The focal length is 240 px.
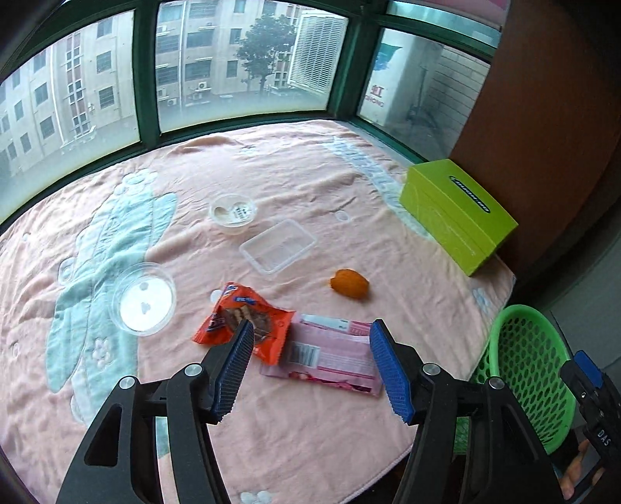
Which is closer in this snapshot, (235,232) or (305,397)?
(305,397)

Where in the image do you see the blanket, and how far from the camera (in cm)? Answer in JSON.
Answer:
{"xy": [310, 186], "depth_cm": 41.6}

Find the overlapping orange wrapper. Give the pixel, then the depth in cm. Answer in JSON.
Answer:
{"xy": [235, 308], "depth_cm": 22.0}

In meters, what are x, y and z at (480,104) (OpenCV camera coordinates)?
(0.340, -0.319, 0.302)

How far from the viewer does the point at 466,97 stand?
73.8 cm

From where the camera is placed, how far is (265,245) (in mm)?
320

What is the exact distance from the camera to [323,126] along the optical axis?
640mm

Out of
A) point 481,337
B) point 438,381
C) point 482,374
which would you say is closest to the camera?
point 438,381

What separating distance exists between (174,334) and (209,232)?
0.497 ft

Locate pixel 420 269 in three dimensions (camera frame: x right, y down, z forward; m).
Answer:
(0.169, 0.009, 0.338)

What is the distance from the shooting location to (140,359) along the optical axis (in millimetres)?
195

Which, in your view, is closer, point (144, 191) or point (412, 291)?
point (412, 291)

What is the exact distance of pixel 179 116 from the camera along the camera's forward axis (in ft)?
1.528

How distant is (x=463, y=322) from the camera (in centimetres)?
28.8

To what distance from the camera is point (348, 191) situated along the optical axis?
17.02 inches

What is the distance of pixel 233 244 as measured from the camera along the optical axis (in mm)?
312

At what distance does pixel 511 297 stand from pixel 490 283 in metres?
0.072

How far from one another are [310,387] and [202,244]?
22.7 cm

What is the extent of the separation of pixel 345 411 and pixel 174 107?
0.703m
